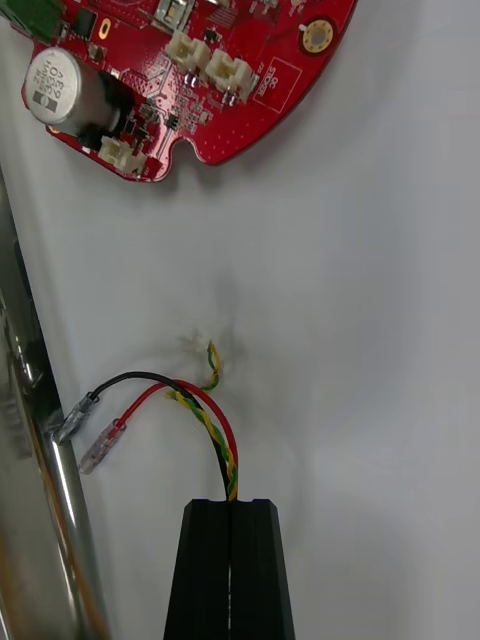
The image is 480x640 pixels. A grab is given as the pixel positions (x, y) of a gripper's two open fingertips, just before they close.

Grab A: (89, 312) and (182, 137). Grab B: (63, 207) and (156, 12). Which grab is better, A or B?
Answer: B

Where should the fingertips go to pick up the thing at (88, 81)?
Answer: [[72, 189], [143, 35]]

